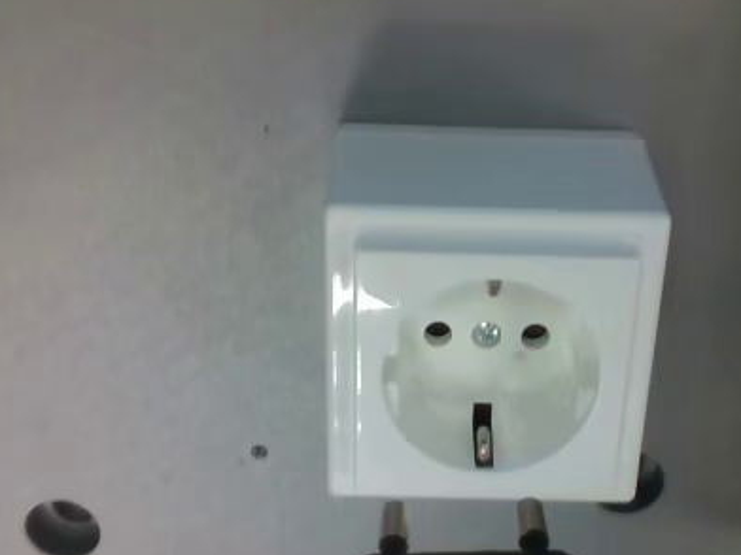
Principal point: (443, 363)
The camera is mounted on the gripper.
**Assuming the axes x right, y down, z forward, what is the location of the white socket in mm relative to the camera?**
8, -19, 197

